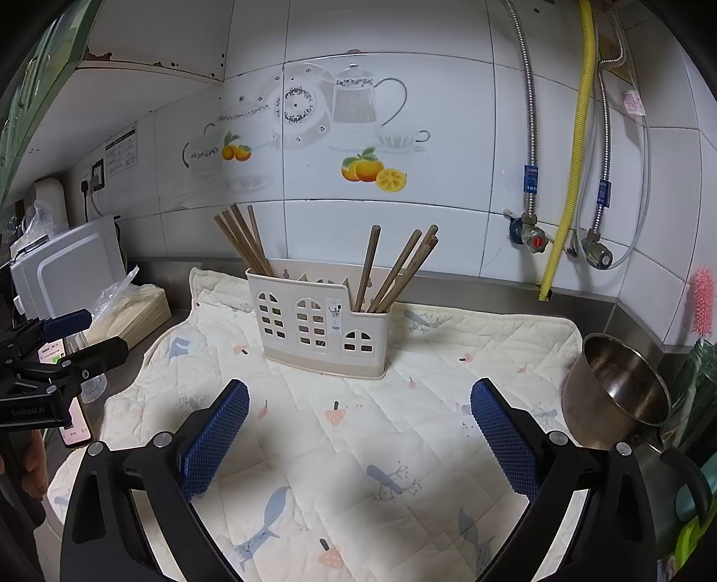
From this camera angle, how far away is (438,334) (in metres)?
0.435

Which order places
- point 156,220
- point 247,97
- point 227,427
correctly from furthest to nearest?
point 156,220 → point 247,97 → point 227,427

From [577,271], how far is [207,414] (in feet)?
1.779

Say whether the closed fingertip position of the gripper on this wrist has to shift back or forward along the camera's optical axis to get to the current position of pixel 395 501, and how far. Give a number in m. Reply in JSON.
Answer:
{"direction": "forward", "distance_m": 0.087}

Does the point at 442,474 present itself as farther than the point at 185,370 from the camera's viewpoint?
No

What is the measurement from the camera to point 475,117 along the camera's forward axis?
0.309 meters

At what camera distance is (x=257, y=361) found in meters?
0.403

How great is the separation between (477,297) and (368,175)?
0.257 meters

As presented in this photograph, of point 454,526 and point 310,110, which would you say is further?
point 310,110

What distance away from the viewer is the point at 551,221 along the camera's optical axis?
0.350 m

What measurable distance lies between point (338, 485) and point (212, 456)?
0.691ft

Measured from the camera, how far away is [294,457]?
263 mm

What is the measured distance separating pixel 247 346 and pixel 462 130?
479 millimetres

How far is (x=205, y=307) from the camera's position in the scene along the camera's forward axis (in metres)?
0.491

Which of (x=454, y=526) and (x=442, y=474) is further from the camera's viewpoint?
(x=442, y=474)

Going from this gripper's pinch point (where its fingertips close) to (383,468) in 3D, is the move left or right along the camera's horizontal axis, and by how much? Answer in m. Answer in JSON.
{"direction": "right", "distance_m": 0.027}

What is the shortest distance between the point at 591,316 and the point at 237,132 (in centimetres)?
72.3

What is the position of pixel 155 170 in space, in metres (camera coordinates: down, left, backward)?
(-0.297, 0.446, -0.434)

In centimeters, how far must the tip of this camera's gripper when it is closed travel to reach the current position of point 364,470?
18.3

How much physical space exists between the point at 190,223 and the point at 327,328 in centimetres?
39.2

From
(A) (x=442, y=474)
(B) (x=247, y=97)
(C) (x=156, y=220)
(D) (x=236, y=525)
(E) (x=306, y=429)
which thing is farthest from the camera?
(C) (x=156, y=220)

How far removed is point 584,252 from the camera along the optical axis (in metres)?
0.326

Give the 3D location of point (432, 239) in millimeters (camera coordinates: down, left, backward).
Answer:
(-58, -67, -234)

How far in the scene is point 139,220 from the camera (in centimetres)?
50.3

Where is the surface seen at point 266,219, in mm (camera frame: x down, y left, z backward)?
(-151, 160, -451)

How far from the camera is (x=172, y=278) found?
523 mm

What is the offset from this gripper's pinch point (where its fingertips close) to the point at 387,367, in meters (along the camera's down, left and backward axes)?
(0.056, -0.044, -0.272)
